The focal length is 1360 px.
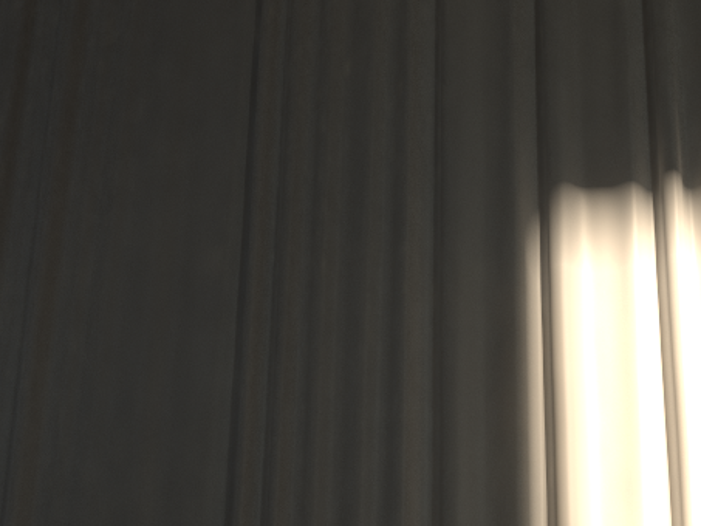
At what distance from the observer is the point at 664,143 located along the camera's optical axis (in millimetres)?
6881

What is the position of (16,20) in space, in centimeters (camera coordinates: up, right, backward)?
(133, -184, -800)

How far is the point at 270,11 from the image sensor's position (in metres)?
7.69

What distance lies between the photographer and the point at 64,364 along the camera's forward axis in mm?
7127

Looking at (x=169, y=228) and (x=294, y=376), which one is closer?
(x=294, y=376)

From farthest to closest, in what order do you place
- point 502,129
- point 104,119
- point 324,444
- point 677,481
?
point 104,119, point 502,129, point 324,444, point 677,481

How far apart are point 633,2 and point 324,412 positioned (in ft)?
9.06

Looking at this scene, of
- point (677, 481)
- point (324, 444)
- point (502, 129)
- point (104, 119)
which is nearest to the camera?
point (677, 481)

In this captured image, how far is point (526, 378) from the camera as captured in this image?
21.6 ft

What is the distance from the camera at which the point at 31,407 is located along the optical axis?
23.0 ft

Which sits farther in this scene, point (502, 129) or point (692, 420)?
point (502, 129)

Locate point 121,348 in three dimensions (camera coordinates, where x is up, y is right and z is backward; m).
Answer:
(-0.45, -1.16, -7.10)

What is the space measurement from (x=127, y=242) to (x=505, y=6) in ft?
7.78

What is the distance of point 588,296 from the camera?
671 centimetres

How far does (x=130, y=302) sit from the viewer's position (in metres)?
7.18

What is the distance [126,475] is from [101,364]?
62 cm

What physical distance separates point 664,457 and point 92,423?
286 centimetres

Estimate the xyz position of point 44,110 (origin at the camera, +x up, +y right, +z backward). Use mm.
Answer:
(820, -1668, -7821)

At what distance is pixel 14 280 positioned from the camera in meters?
7.41

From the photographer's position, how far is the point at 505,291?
678 cm

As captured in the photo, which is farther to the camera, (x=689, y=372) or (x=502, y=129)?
(x=502, y=129)

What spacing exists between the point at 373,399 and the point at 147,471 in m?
1.17

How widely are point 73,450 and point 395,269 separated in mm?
1853
